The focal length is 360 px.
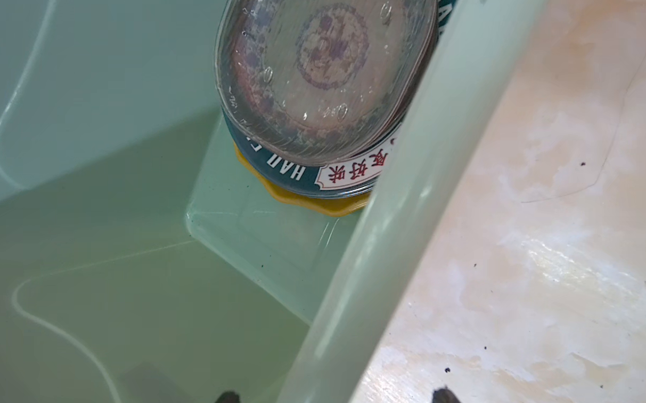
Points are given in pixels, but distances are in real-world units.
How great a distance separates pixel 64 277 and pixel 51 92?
10.7cm

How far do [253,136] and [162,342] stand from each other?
14.0 cm

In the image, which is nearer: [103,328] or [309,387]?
[309,387]

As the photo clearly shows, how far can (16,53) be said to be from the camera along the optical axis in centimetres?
20.5

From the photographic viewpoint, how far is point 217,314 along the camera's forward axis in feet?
0.844

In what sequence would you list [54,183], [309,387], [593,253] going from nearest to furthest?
[309,387] < [593,253] < [54,183]

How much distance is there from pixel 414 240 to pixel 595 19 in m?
0.231

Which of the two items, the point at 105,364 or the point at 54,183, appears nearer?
the point at 105,364

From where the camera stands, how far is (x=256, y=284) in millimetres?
312

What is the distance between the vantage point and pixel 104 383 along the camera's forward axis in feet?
0.592

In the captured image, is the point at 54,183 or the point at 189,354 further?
the point at 54,183

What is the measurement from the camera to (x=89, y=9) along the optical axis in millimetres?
221

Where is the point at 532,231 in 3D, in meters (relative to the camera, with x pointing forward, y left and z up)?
(0.225, -0.136, -0.018)

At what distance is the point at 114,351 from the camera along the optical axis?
19.9 centimetres

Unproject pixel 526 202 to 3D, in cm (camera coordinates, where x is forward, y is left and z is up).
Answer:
(22.7, -13.3, -0.1)

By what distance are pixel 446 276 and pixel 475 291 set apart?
2.1 centimetres

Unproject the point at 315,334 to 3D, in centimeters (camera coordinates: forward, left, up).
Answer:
(7.6, 0.1, -2.7)

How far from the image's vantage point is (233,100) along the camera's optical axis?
27.0 centimetres

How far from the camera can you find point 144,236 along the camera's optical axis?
0.990 ft

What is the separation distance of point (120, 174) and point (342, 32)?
19.5cm

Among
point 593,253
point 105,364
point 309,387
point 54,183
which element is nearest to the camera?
point 309,387

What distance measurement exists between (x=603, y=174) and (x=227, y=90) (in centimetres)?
25.6

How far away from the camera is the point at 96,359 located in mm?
190
